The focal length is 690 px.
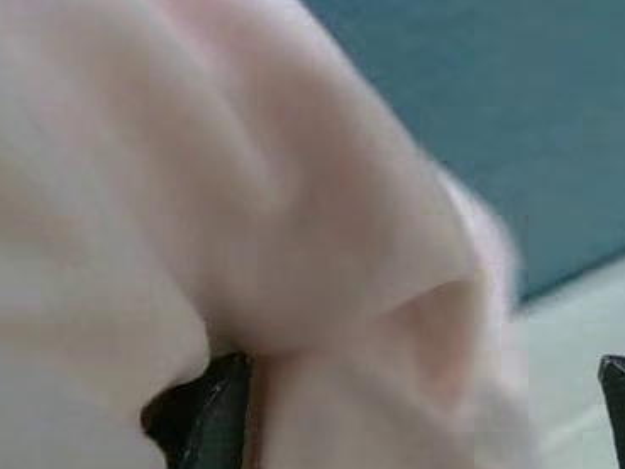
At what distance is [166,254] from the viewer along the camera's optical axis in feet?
0.290

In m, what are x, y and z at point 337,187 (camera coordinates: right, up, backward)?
(0.003, 0.006, -0.091)

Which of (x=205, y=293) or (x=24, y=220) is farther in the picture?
(x=205, y=293)

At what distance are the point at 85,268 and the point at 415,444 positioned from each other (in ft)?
0.222

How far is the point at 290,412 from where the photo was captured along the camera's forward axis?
0.349ft

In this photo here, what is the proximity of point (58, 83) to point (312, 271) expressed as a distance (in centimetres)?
4.1

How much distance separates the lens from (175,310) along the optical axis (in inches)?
3.20

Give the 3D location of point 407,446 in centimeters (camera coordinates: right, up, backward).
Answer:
(1.6, -3.6, -11.4)

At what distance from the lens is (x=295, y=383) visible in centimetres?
10.6

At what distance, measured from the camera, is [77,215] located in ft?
0.229

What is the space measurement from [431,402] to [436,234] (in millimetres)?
34

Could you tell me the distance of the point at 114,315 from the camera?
0.244 ft

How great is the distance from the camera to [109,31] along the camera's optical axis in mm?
76

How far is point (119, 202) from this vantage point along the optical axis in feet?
0.266

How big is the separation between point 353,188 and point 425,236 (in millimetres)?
13

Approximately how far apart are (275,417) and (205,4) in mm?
60

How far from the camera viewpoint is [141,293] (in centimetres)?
7.7

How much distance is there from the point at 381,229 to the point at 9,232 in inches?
1.84

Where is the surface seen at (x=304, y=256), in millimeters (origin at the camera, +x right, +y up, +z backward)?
(-1, -3, -96)
